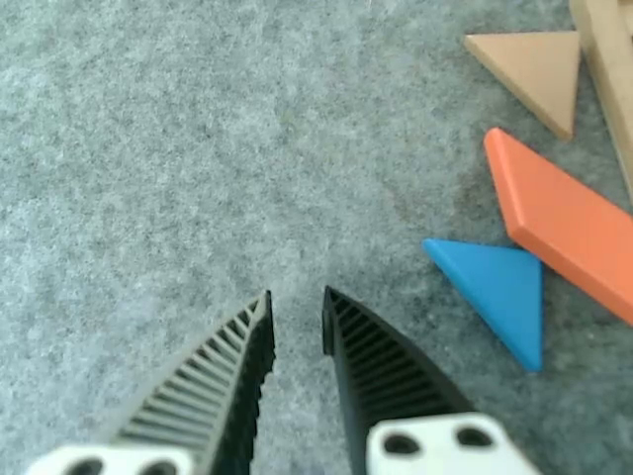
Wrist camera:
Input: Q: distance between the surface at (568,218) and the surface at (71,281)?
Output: roughly 14.4 cm
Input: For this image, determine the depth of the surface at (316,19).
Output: roughly 14.5 cm
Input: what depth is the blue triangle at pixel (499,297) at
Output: roughly 12.1 cm
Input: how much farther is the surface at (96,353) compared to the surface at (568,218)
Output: roughly 2.1 cm
